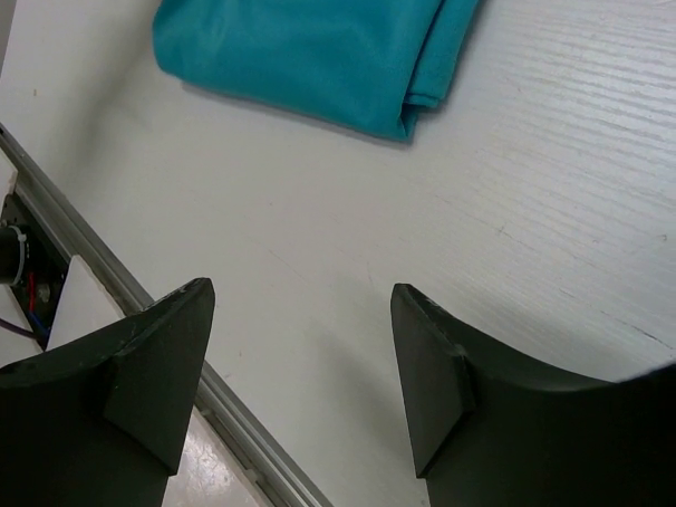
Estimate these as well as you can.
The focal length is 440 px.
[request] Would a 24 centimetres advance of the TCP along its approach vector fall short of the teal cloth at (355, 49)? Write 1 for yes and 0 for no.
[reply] 0
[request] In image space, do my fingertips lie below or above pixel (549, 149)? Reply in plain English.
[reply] The fingertips appear below pixel (549, 149) in the 2D image.
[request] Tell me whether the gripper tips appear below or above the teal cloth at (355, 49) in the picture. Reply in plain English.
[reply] In the picture, the gripper tips are below the teal cloth at (355, 49).
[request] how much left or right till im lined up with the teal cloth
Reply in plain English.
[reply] The off-center distance of the teal cloth from the gripper centerline is 2.3 centimetres to the right.
